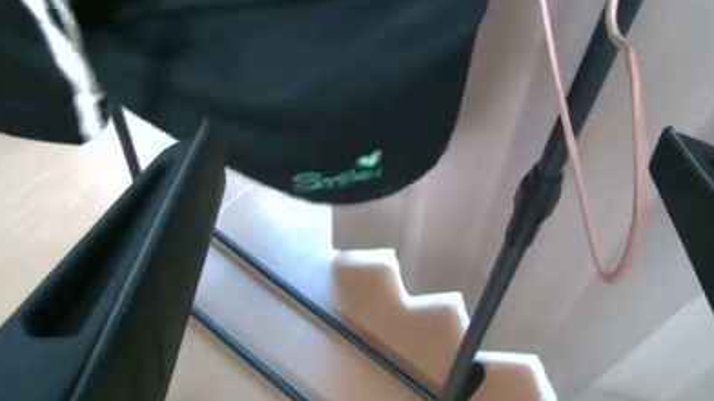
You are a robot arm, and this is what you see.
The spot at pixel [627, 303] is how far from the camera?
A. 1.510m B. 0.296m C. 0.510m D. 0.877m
D
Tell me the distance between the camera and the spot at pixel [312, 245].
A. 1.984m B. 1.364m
B
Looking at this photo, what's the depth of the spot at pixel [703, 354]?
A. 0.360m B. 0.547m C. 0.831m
C
